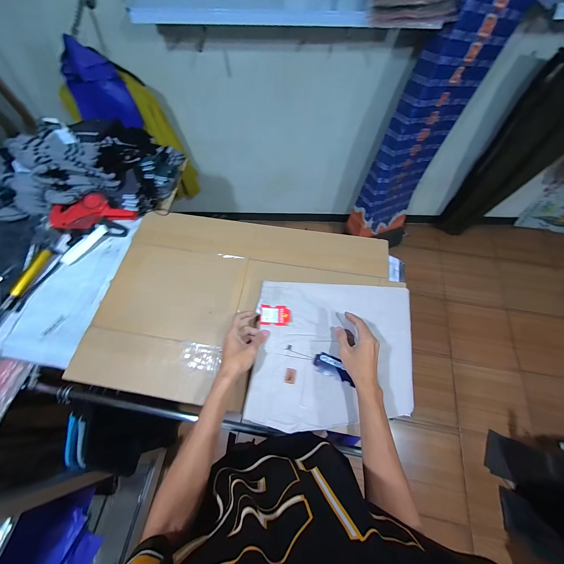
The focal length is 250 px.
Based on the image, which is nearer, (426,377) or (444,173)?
(426,377)

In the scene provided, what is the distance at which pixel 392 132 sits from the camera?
1215 mm

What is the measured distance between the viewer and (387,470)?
0.417 meters

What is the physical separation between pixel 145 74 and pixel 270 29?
27.67 inches

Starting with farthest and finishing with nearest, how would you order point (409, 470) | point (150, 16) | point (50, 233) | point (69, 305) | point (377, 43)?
point (409, 470)
point (377, 43)
point (150, 16)
point (50, 233)
point (69, 305)

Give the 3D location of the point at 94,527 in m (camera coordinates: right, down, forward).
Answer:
(-0.690, 0.903, 0.912)

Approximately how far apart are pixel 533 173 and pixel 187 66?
193.1cm

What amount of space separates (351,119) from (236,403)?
1588 mm

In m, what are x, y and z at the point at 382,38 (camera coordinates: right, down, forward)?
(0.455, -1.103, 1.121)

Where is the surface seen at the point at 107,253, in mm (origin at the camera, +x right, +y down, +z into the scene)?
(-518, -85, 734)

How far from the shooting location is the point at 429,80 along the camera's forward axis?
1.025m

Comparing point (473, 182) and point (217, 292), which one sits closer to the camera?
point (217, 292)

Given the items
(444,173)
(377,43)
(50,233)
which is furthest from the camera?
(444,173)

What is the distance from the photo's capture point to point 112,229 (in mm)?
748

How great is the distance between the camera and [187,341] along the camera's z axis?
60.6 cm

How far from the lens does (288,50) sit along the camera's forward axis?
1.235 meters

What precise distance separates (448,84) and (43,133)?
1580 millimetres

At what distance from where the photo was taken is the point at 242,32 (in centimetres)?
115.8

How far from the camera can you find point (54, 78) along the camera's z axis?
146.5cm

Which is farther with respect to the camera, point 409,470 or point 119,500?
point 409,470

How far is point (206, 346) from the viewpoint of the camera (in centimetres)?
60.6

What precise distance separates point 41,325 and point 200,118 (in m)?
1.402

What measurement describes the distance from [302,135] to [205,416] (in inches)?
65.42
